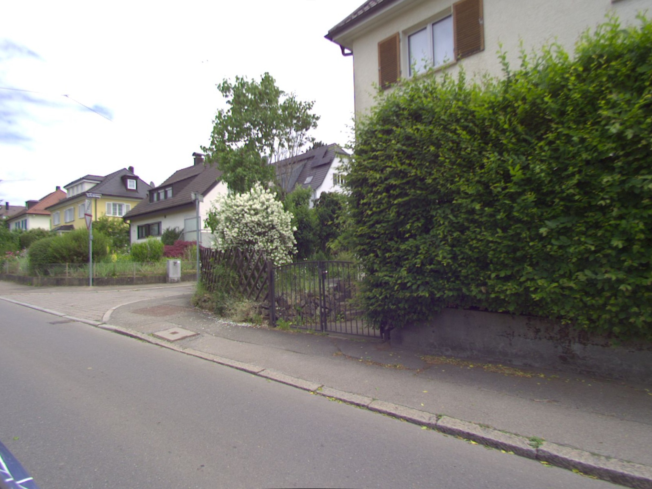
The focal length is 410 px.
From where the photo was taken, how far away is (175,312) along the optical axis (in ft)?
32.9

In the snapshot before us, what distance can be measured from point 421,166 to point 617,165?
2015 millimetres

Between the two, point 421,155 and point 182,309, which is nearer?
point 421,155

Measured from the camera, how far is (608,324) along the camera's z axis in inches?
162

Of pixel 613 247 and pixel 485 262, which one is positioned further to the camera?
pixel 485 262

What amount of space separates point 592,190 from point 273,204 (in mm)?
6123

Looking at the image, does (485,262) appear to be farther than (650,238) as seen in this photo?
Yes

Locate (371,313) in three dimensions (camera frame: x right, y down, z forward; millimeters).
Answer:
(1082, 1621, 9866)

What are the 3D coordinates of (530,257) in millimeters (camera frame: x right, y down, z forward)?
(2214, 139, 4486)

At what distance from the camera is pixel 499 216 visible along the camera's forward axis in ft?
14.9

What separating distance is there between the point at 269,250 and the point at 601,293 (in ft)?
18.5

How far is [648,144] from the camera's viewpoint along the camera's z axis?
12.4ft

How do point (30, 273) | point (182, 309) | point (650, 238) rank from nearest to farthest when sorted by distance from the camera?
point (650, 238)
point (182, 309)
point (30, 273)

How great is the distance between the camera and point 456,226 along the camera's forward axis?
16.3ft

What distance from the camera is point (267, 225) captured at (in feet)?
27.0

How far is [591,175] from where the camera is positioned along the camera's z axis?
4024mm

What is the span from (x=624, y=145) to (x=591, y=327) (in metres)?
1.73

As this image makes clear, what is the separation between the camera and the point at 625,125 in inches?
152

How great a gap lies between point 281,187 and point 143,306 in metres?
5.33

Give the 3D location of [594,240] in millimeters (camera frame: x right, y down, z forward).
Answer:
(2637, -36, 4077)

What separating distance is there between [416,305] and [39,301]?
15404 millimetres

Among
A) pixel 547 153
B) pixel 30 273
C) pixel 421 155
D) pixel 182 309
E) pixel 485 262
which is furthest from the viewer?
pixel 30 273

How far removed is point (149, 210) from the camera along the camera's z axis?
33.0m
